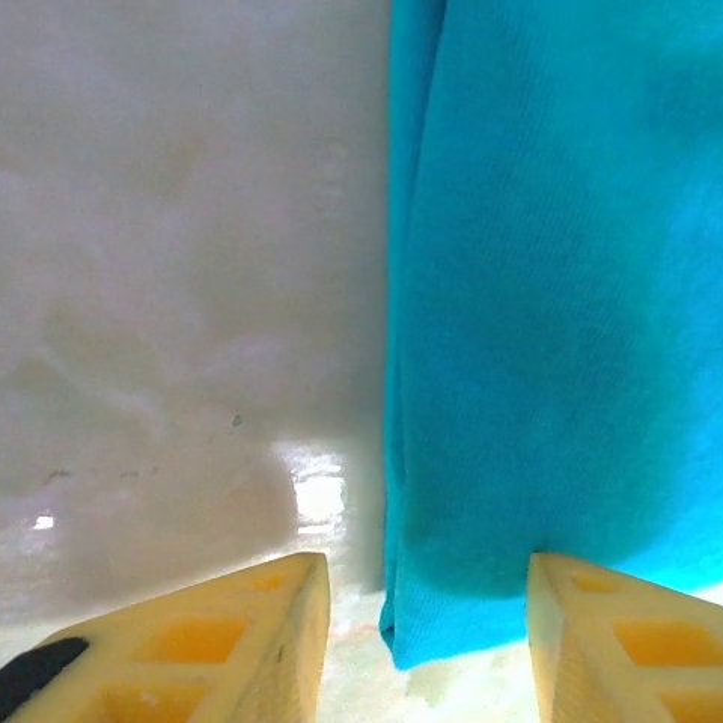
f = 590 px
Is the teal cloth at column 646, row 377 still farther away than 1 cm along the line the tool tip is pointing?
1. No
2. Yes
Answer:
2
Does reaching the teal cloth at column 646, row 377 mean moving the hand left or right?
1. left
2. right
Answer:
2
